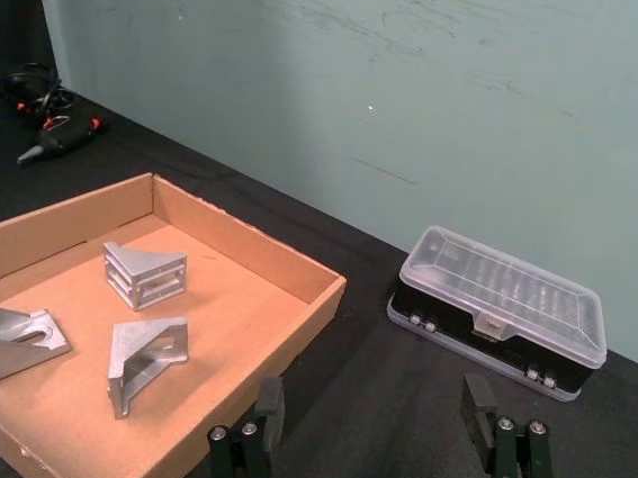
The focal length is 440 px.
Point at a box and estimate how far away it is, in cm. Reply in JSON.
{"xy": [263, 261], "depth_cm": 35.9}
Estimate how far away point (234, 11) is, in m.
0.728
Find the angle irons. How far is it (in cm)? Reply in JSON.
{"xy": [144, 273], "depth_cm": 29.6}
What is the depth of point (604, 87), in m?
0.527
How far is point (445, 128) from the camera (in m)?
0.642
